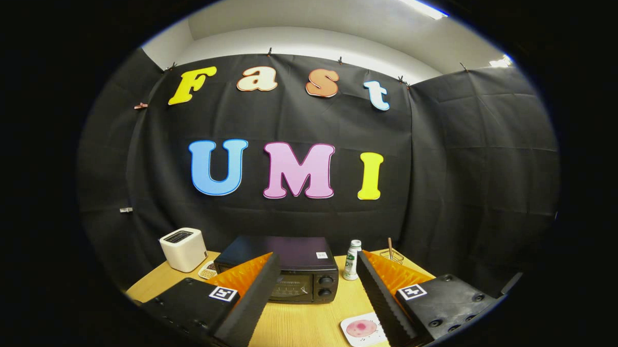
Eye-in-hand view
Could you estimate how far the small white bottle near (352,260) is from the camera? 51.6 cm.
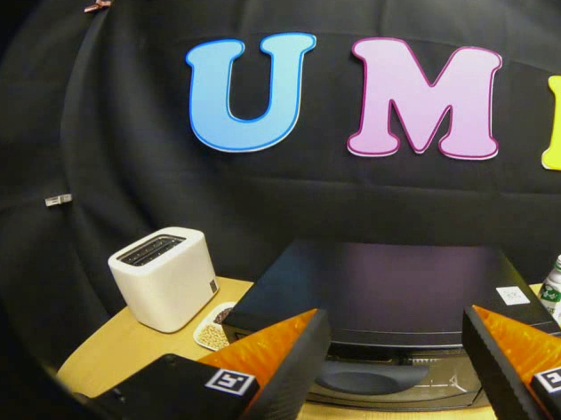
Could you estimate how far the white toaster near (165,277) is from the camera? 48.1 cm.
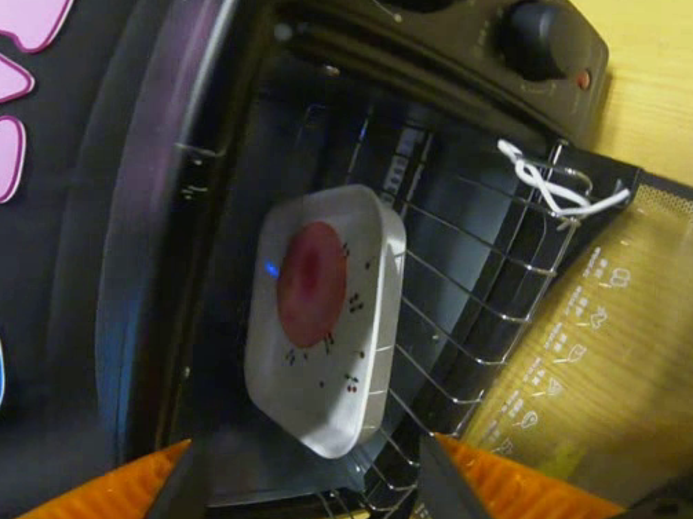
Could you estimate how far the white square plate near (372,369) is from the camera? 20.4 cm.
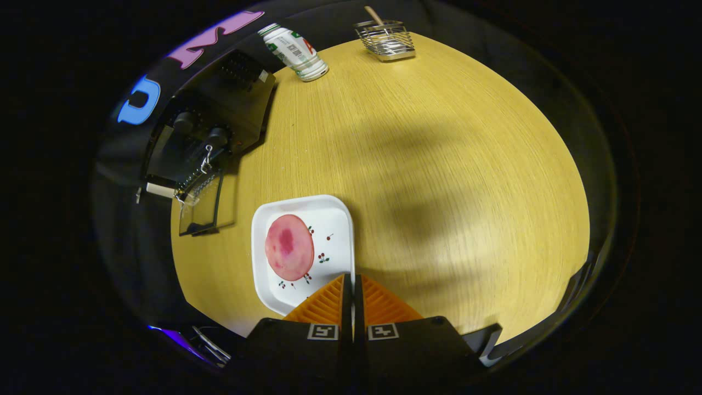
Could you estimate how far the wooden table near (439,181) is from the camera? 16.3 cm.
